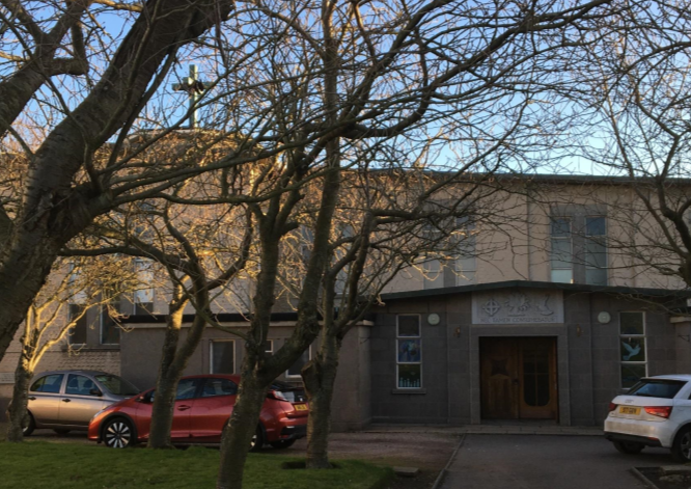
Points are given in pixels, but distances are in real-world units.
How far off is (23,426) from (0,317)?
1292cm

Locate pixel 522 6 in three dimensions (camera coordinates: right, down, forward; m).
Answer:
(1.30, -1.74, 6.21)

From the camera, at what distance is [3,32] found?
212 inches

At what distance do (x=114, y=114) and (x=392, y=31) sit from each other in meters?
2.46

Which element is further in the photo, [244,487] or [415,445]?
[415,445]

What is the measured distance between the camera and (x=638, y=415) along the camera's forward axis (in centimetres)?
1556

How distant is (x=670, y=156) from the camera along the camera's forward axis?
11.5 metres

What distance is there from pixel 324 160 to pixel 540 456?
964 cm

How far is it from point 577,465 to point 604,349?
8.85 metres

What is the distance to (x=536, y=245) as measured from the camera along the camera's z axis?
83.6 feet

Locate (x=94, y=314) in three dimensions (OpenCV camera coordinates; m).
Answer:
(-7.99, 2.22, 26.96)

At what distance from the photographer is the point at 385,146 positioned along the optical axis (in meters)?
8.18

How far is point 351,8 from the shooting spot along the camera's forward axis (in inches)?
307

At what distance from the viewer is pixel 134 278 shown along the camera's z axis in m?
17.5

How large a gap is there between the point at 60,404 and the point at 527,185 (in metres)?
14.7

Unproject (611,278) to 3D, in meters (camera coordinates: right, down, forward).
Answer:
(8.12, 1.05, 25.53)

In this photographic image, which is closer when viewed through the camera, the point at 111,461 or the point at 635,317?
the point at 111,461

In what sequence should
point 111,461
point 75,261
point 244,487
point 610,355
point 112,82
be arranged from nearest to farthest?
point 112,82 → point 244,487 → point 111,461 → point 75,261 → point 610,355

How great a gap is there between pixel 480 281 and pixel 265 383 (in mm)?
18336

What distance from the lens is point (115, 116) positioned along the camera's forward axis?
5228 mm

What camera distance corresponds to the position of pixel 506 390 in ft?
81.7

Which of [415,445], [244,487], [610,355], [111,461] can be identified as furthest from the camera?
[610,355]

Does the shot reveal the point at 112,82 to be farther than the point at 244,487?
No
